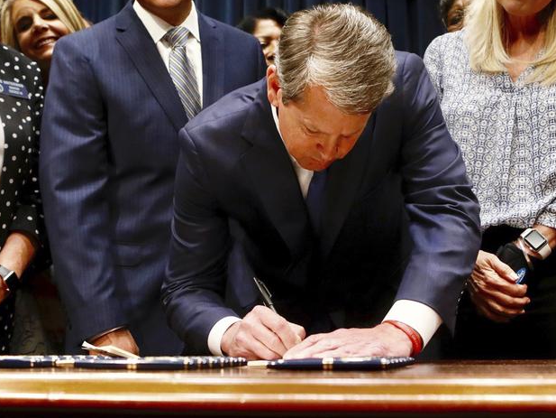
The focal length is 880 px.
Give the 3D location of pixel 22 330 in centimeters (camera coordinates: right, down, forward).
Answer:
(-77, 36, 275)

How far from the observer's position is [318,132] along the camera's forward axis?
165cm

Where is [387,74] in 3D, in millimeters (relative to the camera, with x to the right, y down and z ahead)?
(208, -254, 1638)

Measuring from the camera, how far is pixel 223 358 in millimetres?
1448

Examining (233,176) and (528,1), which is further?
(528,1)

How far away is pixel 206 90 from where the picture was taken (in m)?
2.42

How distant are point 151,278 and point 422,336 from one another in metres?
0.85

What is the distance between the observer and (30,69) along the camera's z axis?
2.62 metres

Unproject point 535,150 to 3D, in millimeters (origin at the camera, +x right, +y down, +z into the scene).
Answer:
(633, -143, 2112)

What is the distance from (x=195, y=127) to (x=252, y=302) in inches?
15.5

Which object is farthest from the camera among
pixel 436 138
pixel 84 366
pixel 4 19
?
pixel 4 19

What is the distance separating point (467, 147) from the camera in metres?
2.18

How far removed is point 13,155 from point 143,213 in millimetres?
413

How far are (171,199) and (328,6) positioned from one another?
82 cm

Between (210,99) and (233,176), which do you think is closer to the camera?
(233,176)

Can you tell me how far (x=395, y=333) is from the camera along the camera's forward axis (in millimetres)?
1614

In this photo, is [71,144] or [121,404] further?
[71,144]

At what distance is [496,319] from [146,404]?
131 centimetres

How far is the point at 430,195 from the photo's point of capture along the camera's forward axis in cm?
186

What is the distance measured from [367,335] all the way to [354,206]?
15.7 inches

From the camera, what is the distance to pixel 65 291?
87.7 inches

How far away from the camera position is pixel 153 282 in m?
2.29

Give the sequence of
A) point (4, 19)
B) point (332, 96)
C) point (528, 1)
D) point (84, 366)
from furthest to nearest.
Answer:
point (4, 19), point (528, 1), point (332, 96), point (84, 366)
